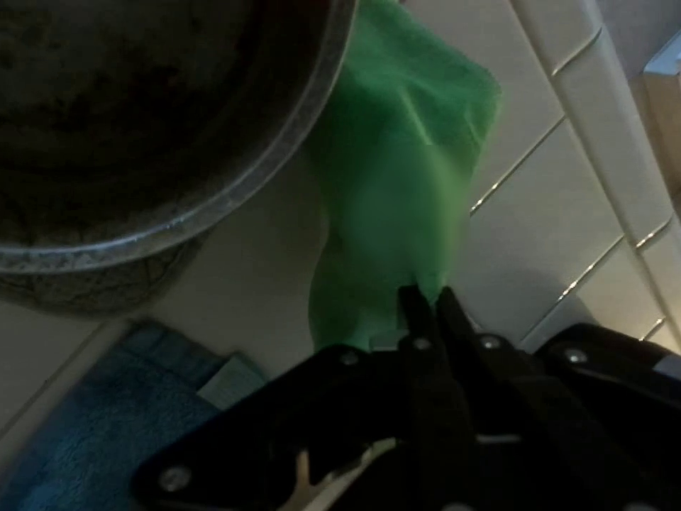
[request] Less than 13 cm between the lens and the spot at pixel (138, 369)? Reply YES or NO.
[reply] NO
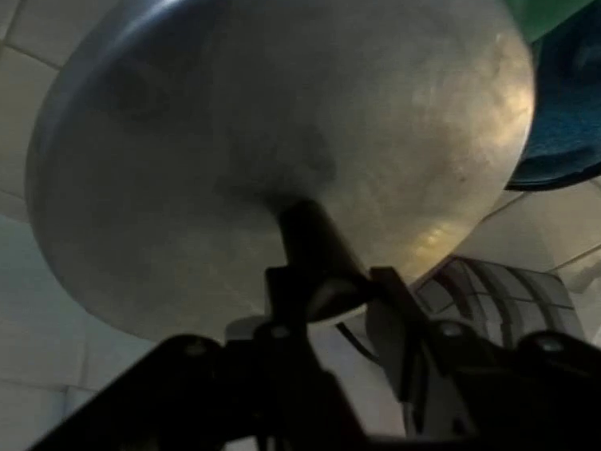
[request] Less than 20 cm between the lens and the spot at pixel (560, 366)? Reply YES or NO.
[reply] YES
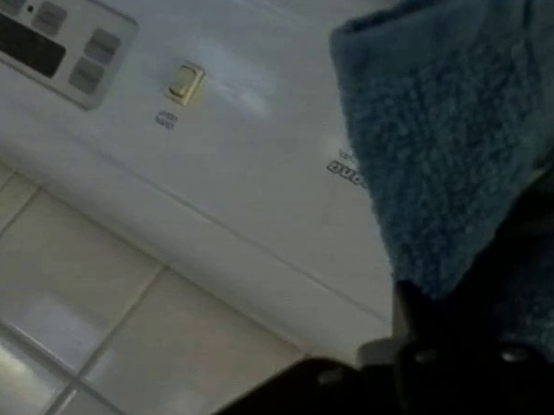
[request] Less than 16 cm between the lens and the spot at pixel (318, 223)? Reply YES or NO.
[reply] NO
